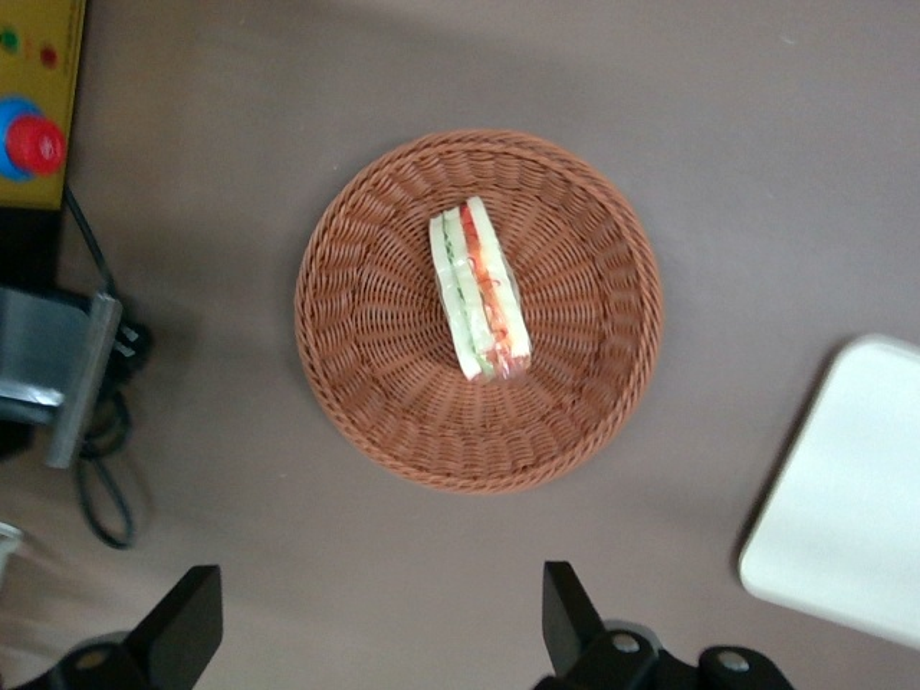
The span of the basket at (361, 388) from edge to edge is 29.8 centimetres.
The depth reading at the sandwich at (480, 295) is 39.8 centimetres.
